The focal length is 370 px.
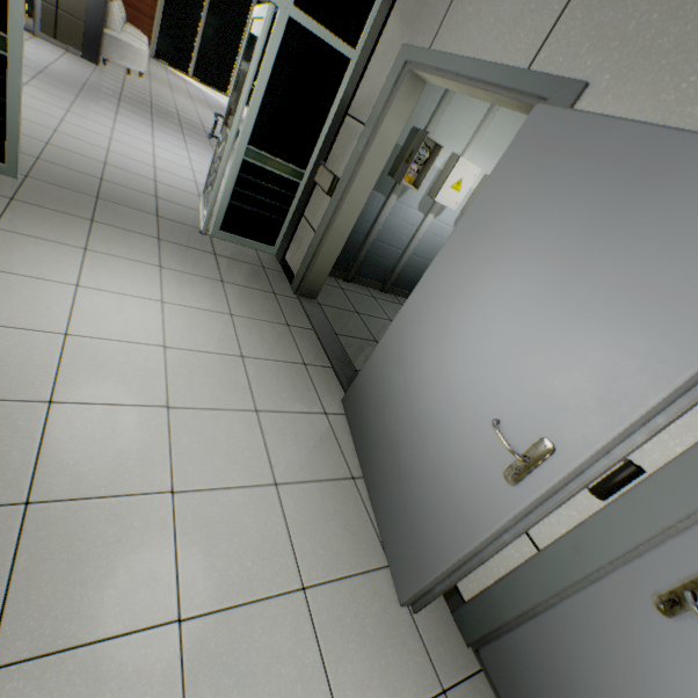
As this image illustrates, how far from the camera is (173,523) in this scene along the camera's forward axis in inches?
60.7

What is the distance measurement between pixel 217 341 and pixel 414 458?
157 centimetres

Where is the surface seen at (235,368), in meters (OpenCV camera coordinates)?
(-0.76, 0.13, 2.47)

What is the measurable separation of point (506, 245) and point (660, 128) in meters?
0.61

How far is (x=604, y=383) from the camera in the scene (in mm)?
1186

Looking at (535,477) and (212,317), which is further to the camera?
(212,317)

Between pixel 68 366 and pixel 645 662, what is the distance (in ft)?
8.73

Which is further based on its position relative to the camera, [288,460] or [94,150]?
[94,150]

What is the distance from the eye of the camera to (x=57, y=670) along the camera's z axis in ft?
3.55

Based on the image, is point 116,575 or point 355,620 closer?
point 116,575

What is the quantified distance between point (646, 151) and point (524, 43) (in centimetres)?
118

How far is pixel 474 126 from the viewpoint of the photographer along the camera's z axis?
401cm

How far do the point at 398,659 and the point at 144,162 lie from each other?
17.9ft

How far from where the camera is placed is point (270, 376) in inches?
101

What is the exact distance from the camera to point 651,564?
49.7 inches

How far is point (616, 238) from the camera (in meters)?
1.27

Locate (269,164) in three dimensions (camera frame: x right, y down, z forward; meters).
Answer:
(-0.78, -1.81, 3.62)

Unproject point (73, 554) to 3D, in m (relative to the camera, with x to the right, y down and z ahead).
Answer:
(-0.98, 0.73, 1.31)

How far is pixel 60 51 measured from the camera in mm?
7029

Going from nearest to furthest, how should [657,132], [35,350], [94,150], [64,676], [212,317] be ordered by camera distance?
[64,676] → [657,132] → [35,350] → [212,317] → [94,150]

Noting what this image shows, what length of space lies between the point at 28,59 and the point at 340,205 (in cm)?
629

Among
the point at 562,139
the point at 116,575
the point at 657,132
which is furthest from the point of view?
the point at 562,139

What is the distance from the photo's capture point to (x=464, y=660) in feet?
5.54
